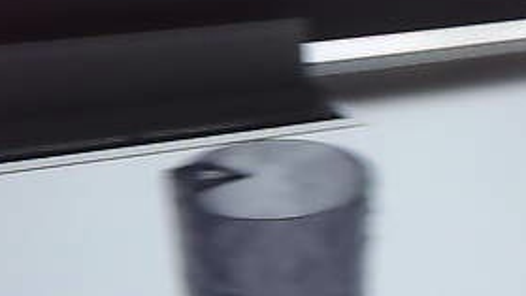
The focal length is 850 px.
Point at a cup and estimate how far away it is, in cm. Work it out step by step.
Pixel: (272, 283)
Edges: (187, 289), (362, 289)
Size in the image = 362 - 187 = 175 px
Physical size ≈ 6.7 cm
Depth = focal length · physical size / size in the image = 850 · 6.7 / 175 = 32.5 cm
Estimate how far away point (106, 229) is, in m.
0.499
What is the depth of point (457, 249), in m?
0.475
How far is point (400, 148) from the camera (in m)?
0.605
